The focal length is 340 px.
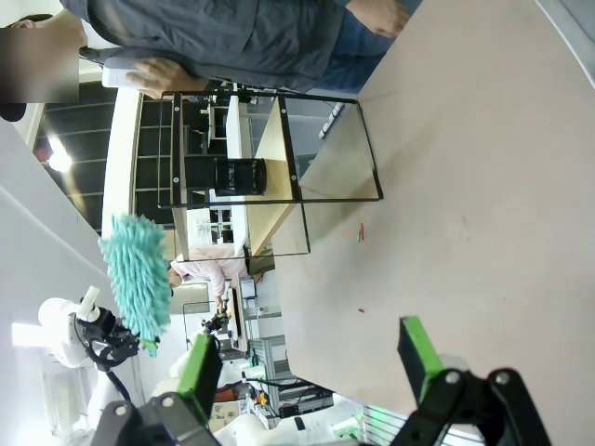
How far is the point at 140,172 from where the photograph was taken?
5513mm

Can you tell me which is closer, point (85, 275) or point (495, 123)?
point (495, 123)

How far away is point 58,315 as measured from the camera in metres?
0.613

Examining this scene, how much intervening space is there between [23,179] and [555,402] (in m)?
3.017

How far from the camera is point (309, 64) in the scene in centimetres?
69.8

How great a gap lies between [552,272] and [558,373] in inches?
4.13

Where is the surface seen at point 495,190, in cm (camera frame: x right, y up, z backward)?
(22.1, 4.4, -32.9)

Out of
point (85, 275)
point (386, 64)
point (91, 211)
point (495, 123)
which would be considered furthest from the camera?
point (91, 211)

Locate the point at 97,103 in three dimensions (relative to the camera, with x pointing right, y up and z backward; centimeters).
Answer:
(-379.2, 238.2, -521.0)

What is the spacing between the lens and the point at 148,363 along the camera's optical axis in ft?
16.453

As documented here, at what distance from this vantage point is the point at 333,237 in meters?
0.767

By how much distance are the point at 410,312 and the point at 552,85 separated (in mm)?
383

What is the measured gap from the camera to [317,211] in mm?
850

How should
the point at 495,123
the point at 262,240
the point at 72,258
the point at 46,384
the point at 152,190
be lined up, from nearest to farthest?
the point at 495,123
the point at 262,240
the point at 46,384
the point at 72,258
the point at 152,190

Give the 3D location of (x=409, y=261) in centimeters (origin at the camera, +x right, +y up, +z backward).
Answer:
(17.1, -4.9, -49.5)

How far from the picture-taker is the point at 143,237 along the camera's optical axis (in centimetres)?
44.6

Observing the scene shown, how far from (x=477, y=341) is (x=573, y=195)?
214 millimetres

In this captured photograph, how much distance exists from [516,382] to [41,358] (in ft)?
9.899

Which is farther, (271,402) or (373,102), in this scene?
(271,402)

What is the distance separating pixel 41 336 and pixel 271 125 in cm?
272.7

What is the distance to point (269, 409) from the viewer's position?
7.611ft

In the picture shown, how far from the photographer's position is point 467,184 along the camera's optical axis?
0.371 m

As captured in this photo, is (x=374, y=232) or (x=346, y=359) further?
(x=346, y=359)
